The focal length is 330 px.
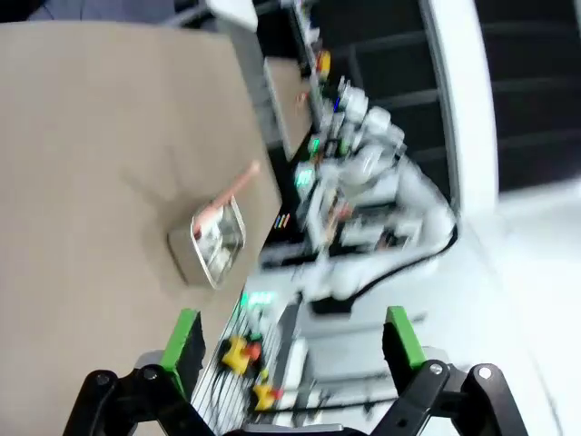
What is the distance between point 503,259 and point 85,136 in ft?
13.67

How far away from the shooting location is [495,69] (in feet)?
11.56

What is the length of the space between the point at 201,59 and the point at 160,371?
2.570ft

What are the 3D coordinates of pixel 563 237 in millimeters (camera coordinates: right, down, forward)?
(3553, 188, 3220)

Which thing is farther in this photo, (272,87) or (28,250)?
(272,87)

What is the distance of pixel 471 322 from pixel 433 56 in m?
3.37

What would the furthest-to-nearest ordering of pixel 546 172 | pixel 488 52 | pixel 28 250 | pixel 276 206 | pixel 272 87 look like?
pixel 546 172 → pixel 488 52 → pixel 272 87 → pixel 276 206 → pixel 28 250

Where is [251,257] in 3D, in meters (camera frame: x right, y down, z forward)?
(-0.095, 0.087, 0.831)

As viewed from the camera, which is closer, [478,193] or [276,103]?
[276,103]

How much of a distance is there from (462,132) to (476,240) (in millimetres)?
1497

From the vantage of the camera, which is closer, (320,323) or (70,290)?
(70,290)

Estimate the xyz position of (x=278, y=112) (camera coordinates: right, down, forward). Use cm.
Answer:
(-6.5, -64.3, 184.1)

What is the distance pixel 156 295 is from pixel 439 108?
467.2 centimetres

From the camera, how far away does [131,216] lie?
0.43m

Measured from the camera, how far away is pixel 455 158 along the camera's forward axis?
4342mm

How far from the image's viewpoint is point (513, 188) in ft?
14.19

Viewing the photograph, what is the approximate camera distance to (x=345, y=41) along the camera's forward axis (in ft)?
12.76

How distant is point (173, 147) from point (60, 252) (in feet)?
1.03

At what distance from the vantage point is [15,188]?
9.99 inches

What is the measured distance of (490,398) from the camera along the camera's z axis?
0.255 feet

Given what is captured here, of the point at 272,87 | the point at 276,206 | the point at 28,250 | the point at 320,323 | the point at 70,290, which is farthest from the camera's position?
the point at 320,323

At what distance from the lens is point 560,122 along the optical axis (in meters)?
3.62

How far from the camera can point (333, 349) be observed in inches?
110.76
